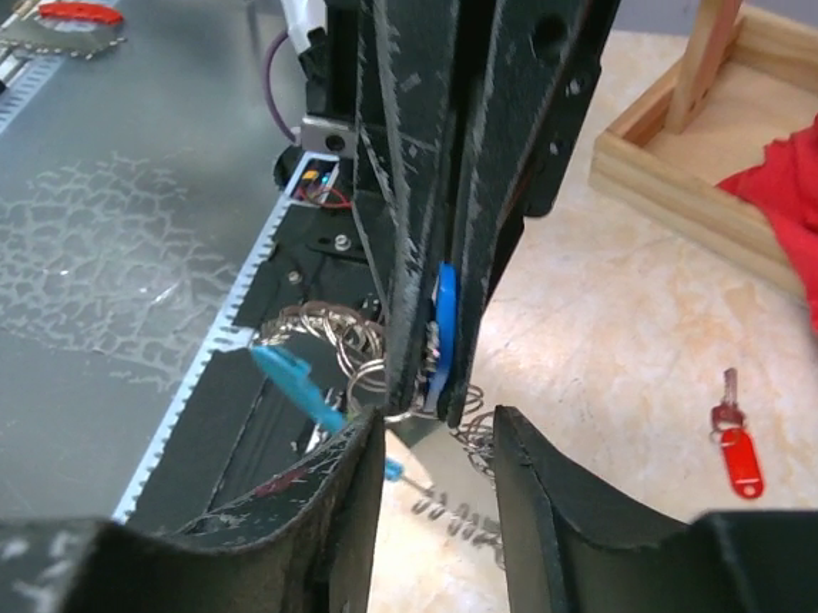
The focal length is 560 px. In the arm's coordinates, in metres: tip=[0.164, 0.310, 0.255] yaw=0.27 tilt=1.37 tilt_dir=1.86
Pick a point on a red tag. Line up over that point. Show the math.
Red tag: pixel (743, 465)
Where the gripper would land: (441, 418)
Error right in the image ≈ 0.188 m
Error up in the image ≈ 0.053 m (as if seen from straight overhead; perspective puts the point's pixel below the landing spot)
Image right, in the arm's axes = (cos(yaw), sin(yaw)) = (cos(0.27), sin(0.27)) = (0.964, 0.267)
Image up, in the arm's axes = (-sin(yaw), cos(yaw)) = (-0.267, 0.964)
Move = error right · image right + error up · image up = 0.188 · (0.964, 0.267) + 0.053 · (-0.267, 0.964) = (0.167, 0.101) m
Target = tip + move = (0.164, 0.310) + (0.167, 0.101) = (0.331, 0.411) m
Distance to move = √(0.167² + 0.101²) = 0.195 m
Already lined up (within 0.02 m)? 0.195 ≥ 0.02, so no
